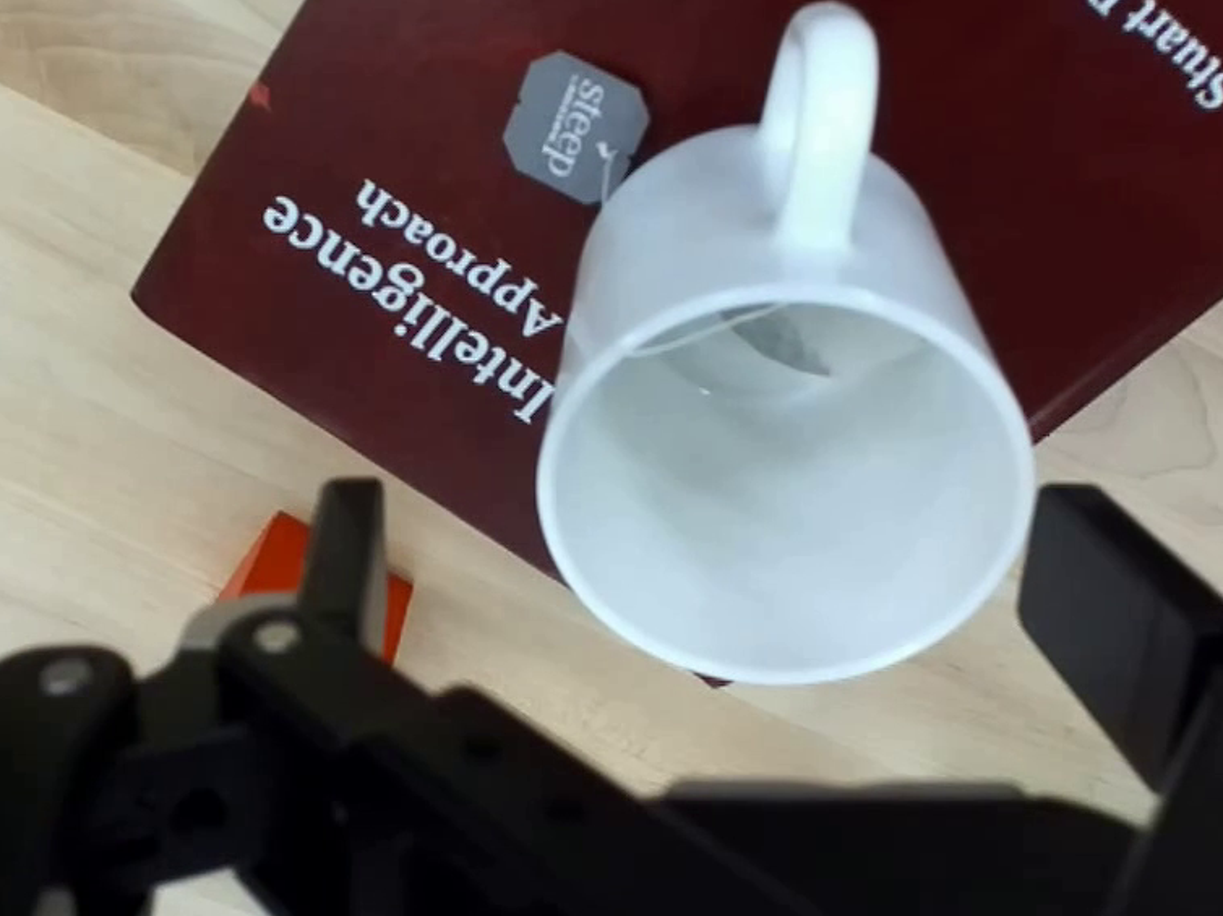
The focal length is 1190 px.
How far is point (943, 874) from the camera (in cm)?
8.8
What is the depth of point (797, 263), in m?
0.177
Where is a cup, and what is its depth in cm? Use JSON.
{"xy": [789, 498], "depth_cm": 24.3}
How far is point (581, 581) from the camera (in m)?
0.206
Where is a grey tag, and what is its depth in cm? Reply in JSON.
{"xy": [575, 125], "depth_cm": 25.5}
